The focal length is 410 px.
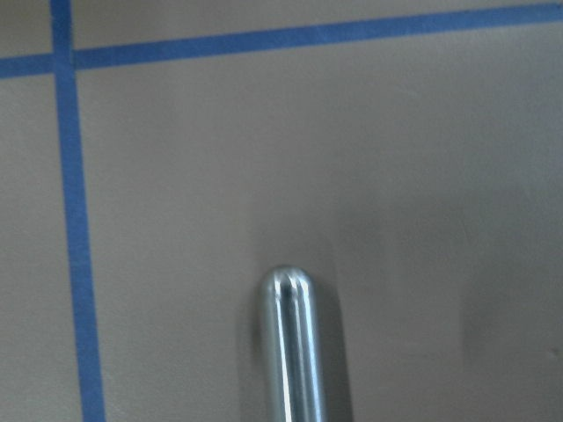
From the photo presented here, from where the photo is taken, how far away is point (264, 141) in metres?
0.187

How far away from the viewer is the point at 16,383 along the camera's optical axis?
17.8cm

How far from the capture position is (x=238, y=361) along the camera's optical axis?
18.1cm

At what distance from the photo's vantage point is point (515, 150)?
189mm

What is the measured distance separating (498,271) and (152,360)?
0.160 meters

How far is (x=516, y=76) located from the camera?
19.1 cm

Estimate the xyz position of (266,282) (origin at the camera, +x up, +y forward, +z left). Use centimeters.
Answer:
(-2.9, 17.0, 0.7)

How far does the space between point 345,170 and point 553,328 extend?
0.118 m

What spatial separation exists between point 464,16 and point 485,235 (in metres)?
0.103

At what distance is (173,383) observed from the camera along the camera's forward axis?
180 millimetres

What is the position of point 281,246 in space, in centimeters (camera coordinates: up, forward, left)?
(-1.5, 18.4, 0.0)

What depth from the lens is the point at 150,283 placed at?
18.2 centimetres

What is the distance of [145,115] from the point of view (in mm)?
186

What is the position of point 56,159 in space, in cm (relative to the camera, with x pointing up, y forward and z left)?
(2.4, 18.5, 10.2)

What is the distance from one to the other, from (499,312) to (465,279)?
21mm

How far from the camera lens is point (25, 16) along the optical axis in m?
0.188

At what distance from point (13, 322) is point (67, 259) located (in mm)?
36

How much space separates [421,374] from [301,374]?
58 millimetres
